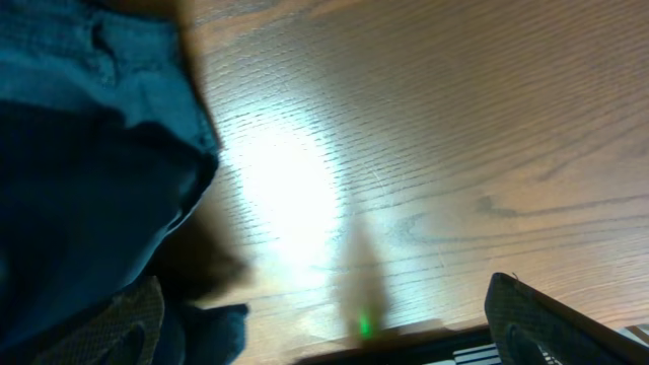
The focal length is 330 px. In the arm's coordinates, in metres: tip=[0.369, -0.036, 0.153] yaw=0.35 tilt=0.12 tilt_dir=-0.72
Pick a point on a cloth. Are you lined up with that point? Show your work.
Cloth: pixel (109, 160)
Where the gripper would land: (309, 111)
Offset right in the picture ≈ -0.148 m
Offset up in the picture ≈ -0.032 m
Picture right, in the arm's axes = (cos(yaw), sin(yaw)) = (cos(0.35), sin(0.35)) = (0.939, 0.343)
Picture up, in the arm's axes = (-sin(yaw), cos(yaw)) = (-0.343, 0.939)
Move = offset right × picture right + offset up × picture up = -0.148 × (0.939, 0.343) + (-0.032) × (-0.343, 0.939) = (-0.128, -0.081) m
Goal = tip + move = (0.369, -0.036) + (-0.128, -0.081) = (0.241, -0.117) m
Length of the move = √((-0.128)² + (-0.081)²) = 0.151 m
Lined up (within 0.02 m)? 0.151 ≥ 0.02, so no
